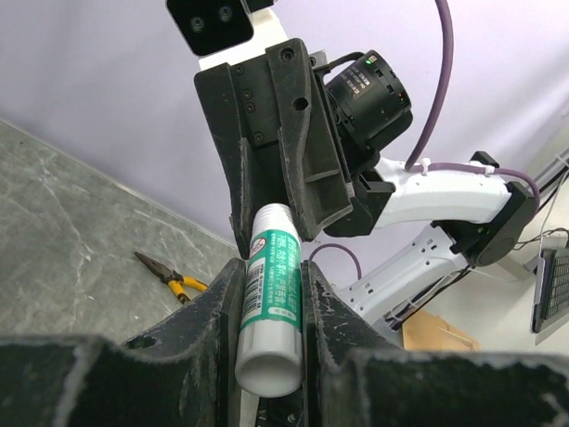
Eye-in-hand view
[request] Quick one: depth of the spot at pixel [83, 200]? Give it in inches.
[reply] 27.4 inches
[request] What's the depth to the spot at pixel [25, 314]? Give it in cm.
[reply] 50.1 centimeters
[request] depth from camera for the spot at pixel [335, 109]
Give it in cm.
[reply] 30.0 centimeters
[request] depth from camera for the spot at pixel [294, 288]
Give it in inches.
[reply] 5.0 inches
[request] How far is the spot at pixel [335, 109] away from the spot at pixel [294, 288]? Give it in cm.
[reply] 20.5 centimeters
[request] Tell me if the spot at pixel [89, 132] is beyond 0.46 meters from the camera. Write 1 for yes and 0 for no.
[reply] 1
